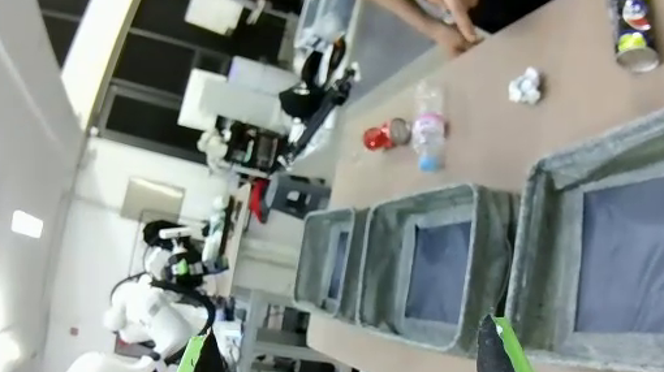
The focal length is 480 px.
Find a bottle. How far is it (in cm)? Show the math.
Location: (431, 124)
Edge pixels: (413, 127), (445, 127)
Apparent size = 445 - 413 = 32 px
Physical size ≈ 5.7 cm
Depth = focal length · physical size / apparent size = 480 · 5.7 / 32 = 85.5 cm
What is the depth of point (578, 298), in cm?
47.5
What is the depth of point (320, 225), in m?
1.158
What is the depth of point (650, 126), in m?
0.362
